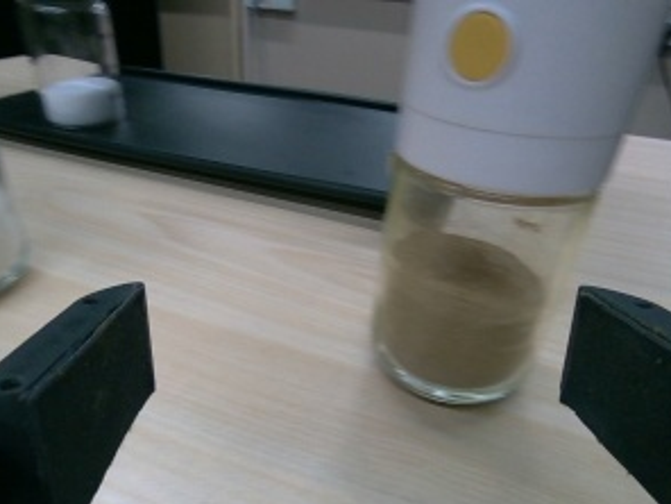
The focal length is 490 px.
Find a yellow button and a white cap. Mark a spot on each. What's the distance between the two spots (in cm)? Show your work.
Yellow button: at (481, 32), depth ≈ 10.7 cm
White cap: at (529, 69), depth ≈ 10.7 cm
Difference in the image plane ≈ 1.3 cm
Depth difference = 10.7 - 10.7 = 0.0 cm
Straight-line distance = sqrt(difference in the image plane^2 + depth difference^2) = sqrt(1.3^2 + 0.0^2) = 1.3 cm
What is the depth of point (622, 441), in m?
0.08
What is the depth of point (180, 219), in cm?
28.0
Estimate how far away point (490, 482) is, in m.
0.15
